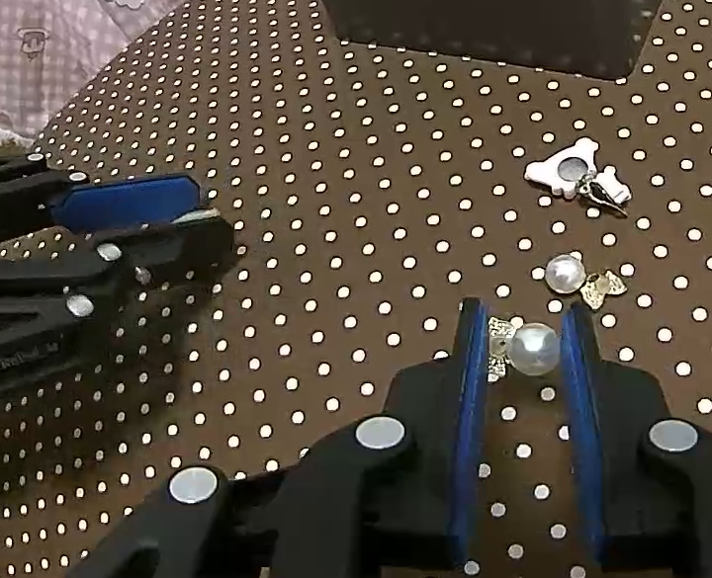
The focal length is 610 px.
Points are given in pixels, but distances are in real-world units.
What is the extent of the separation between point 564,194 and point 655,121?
4.6 centimetres

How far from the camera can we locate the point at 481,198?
0.651 feet

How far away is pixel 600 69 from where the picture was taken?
7.86 inches

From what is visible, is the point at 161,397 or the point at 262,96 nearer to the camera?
the point at 161,397

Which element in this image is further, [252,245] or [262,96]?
[262,96]

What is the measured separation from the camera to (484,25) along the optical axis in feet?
0.701

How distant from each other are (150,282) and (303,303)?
0.051 meters

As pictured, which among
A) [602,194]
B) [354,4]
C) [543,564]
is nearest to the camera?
[543,564]

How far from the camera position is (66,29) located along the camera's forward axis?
0.725 m

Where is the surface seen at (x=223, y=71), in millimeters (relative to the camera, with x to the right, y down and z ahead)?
(-72, -107, 297)

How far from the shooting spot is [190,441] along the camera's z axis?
0.195 m

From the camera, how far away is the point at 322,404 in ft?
0.602

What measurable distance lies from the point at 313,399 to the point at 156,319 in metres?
0.079

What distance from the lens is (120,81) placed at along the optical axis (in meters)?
0.337

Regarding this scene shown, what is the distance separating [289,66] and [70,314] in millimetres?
176

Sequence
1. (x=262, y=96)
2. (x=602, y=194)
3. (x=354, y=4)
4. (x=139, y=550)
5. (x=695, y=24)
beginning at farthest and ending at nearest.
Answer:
(x=262, y=96) > (x=354, y=4) > (x=695, y=24) > (x=602, y=194) > (x=139, y=550)

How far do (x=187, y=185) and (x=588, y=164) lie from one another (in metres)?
0.151

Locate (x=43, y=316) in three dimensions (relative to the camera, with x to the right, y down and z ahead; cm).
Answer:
(-8.3, 1.1, 14.6)

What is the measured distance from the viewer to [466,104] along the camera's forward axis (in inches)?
8.76

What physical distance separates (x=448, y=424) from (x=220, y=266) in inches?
6.26

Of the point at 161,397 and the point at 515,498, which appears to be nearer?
the point at 515,498

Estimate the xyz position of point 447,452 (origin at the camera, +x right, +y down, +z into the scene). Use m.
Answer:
(0.011, 0.022, 0.080)

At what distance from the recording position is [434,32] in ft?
0.763
